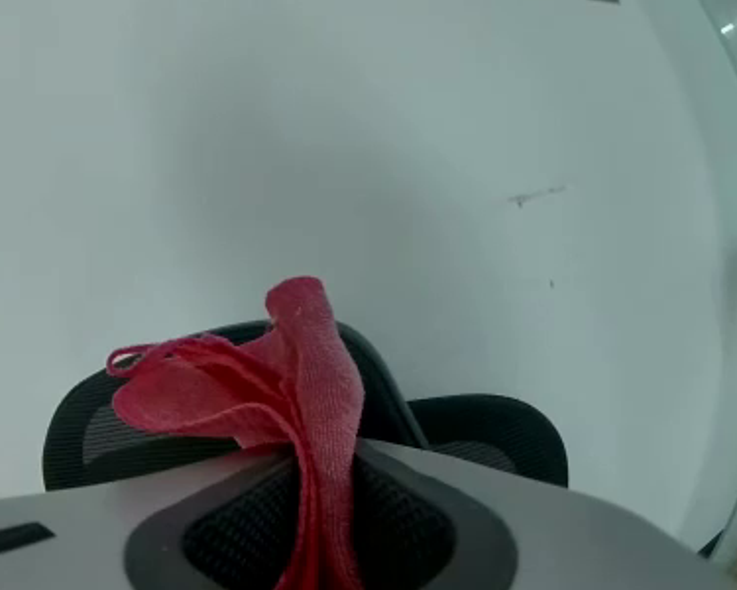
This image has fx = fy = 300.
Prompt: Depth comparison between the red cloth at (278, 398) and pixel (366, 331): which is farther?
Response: Pixel (366, 331).

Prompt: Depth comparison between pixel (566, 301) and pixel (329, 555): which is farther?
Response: Pixel (566, 301).

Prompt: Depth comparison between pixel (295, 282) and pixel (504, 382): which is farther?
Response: Pixel (504, 382).

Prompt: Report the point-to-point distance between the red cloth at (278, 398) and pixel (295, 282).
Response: 4.2 cm.

